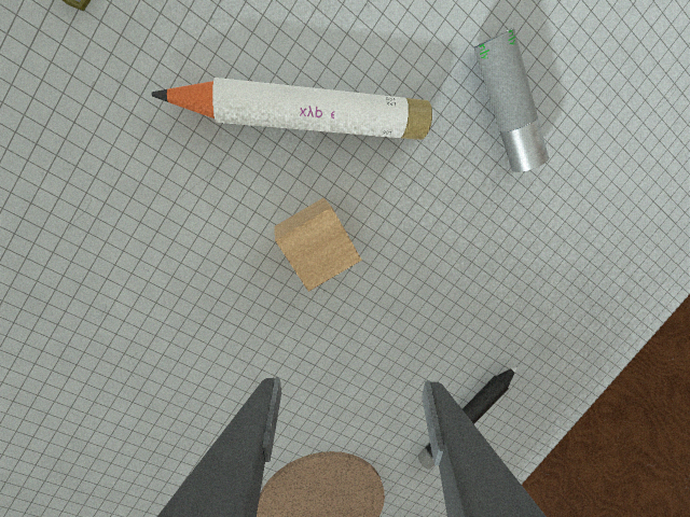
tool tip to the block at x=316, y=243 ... 8.7 cm
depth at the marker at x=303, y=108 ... 16.5 cm
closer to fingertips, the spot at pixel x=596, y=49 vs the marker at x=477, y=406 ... The marker at x=477, y=406
